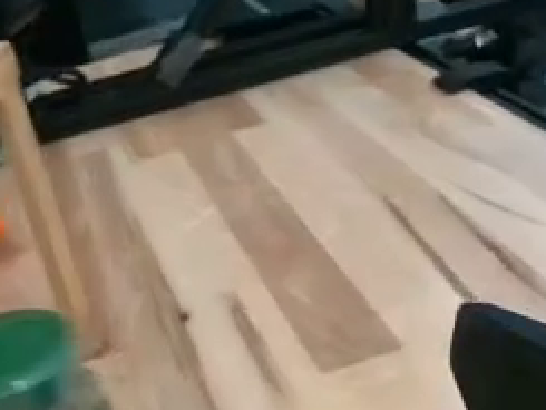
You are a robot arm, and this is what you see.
Question: Say the depth of point x=25, y=27.
Answer: 0.595 metres

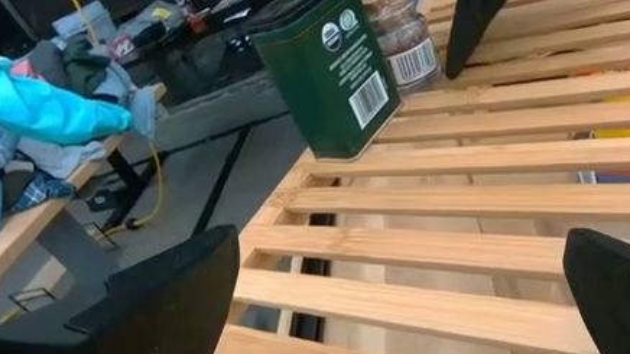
Question: Say the depth of point x=58, y=218.
Answer: 1.318 metres

